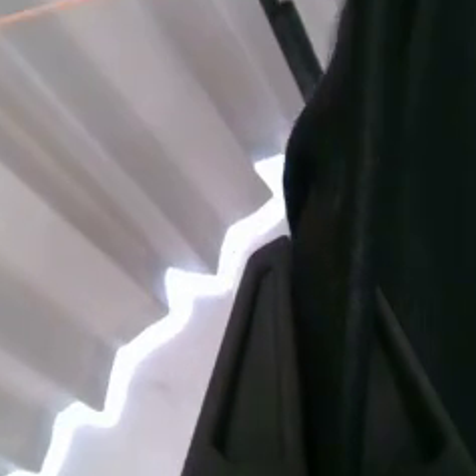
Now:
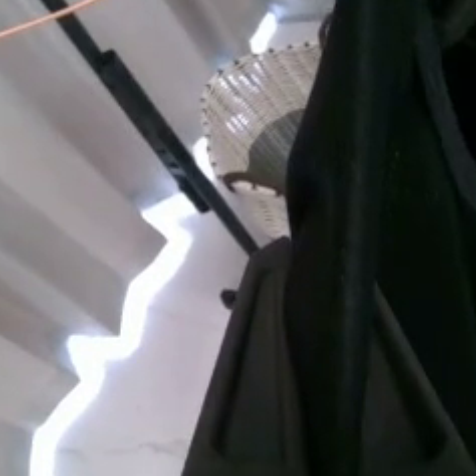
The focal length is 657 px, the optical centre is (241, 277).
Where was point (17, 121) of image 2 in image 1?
[169, 55]
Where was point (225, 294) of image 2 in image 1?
hidden
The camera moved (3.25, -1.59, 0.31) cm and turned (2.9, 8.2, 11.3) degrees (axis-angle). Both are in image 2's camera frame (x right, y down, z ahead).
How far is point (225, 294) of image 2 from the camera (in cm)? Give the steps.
Match in image 1: hidden, so can't triangulate
Depth: about 138.2 cm
